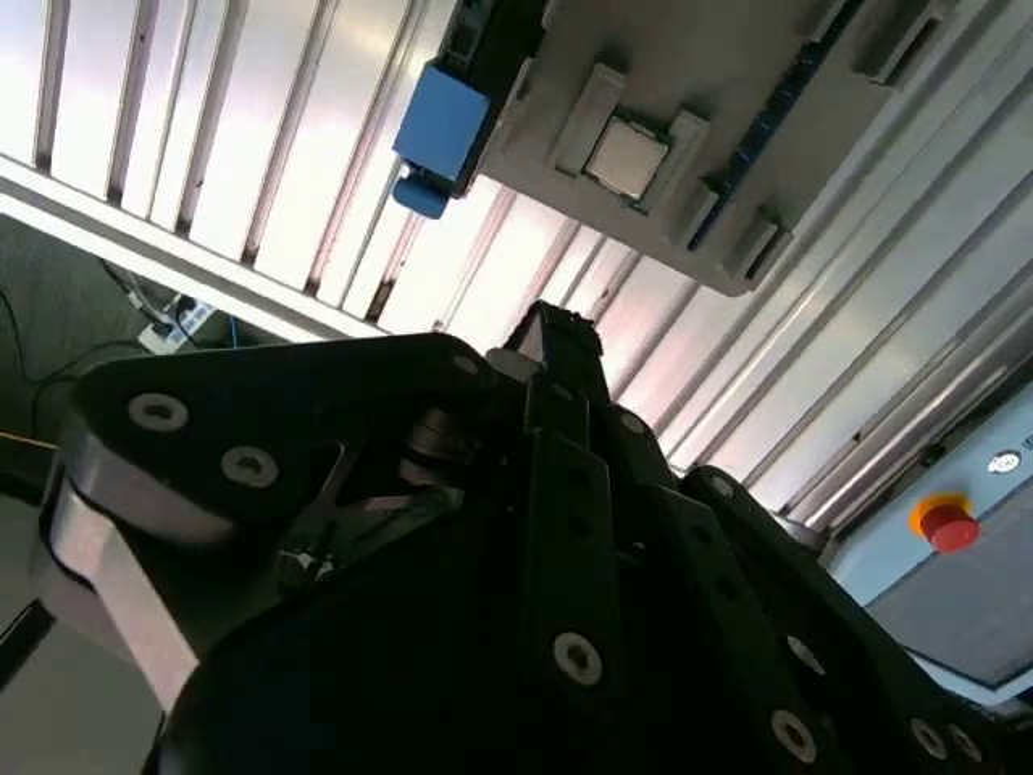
Would the red button @ column 948, row 525 need a longer hook than the blue block @ column 446, row 112 to pull it in to the camera?
(A) no (B) yes
B

Does nudging the blue block @ column 446, row 112 on its left side, as the camera sees it, move it closer or farther, relative to the red button @ column 948, row 525?
(A) farther (B) closer
B

If the blue block @ column 446, row 112 gets picked up only if it is not farther from the camera than the red button @ column 948, row 525, does the blue block @ column 446, row 112 get picked up?
(A) no (B) yes
B

Would it be false to say the blue block @ column 446, row 112 is to the left of the red button @ column 948, row 525 from the camera's view?
(A) yes (B) no
B

In image coordinates where y increases downward, which object has the bigger y value: the red button @ column 948, row 525 or the blue block @ column 446, row 112?
(A) the red button (B) the blue block
A

